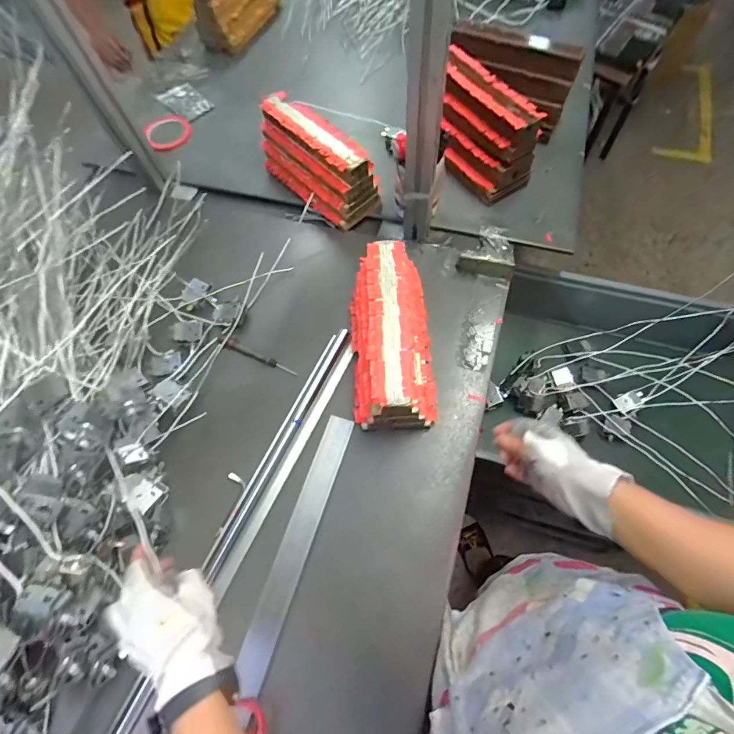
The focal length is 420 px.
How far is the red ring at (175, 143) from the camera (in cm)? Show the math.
Edge pixels: (147, 141), (191, 125)
Real span ~ 9.9 cm
Span in the image = sqrt((191 - 147)**2 + (141 - 125)**2) = 47 px
Distance from the camera = focal length * real span / span in the image = 420 * 9.9 / 47 = 88.5 cm
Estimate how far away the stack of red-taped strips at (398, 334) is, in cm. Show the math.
Edge pixels: (389, 240), (395, 428)
Real span ~ 26.7 cm
Span in the image = sqrt((395 - 389)**2 + (428 - 240)**2) = 188 px
Distance from the camera = focal length * real span / span in the image = 420 * 26.7 / 188 = 59.6 cm
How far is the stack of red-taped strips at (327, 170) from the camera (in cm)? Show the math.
Edge pixels: (262, 118), (378, 205)
Real span ~ 26.0 cm
Span in the image = sqrt((378 - 262)**2 + (205 - 118)**2) = 145 px
Distance from the camera = focal length * real span / span in the image = 420 * 26.0 / 145 = 75.3 cm
